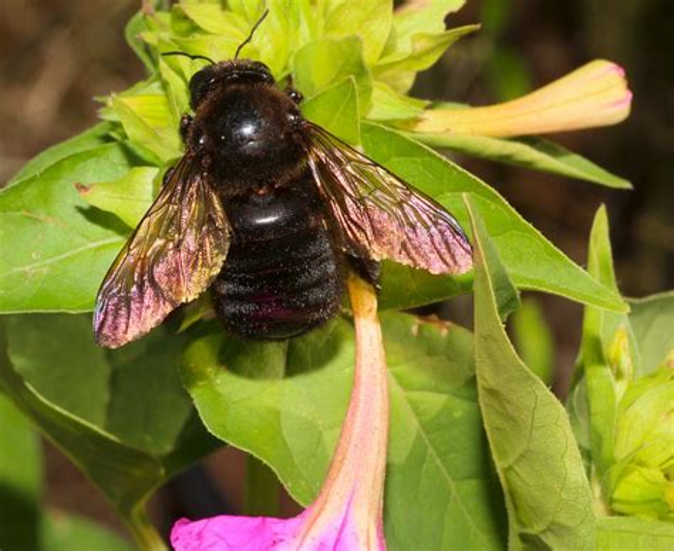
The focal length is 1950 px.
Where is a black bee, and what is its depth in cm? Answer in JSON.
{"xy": [265, 219], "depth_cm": 16.5}
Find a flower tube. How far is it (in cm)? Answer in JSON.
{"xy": [542, 108], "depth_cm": 18.8}
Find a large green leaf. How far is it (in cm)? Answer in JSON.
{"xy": [526, 427], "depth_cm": 15.6}
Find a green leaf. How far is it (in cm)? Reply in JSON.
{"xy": [498, 222], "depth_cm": 16.5}
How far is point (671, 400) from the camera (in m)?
0.173
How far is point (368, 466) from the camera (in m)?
0.164
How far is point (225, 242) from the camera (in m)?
0.165
